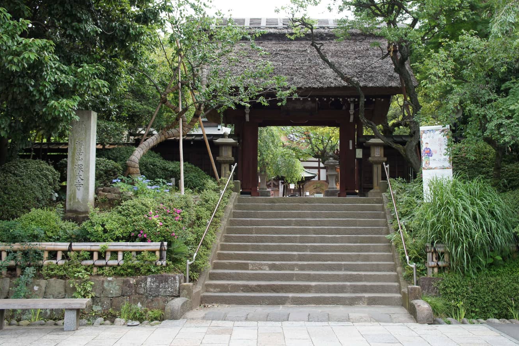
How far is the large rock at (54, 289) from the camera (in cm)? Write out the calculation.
Edges: (45, 288), (65, 288)
Actual size ≈ 27.3 cm
Size in the image = 65 - 45 = 20 px
Focal length ≈ 450 px
Distance from the camera = focal length × actual size / size in the image = 450 × 27.3 / 20 = 614.2 cm
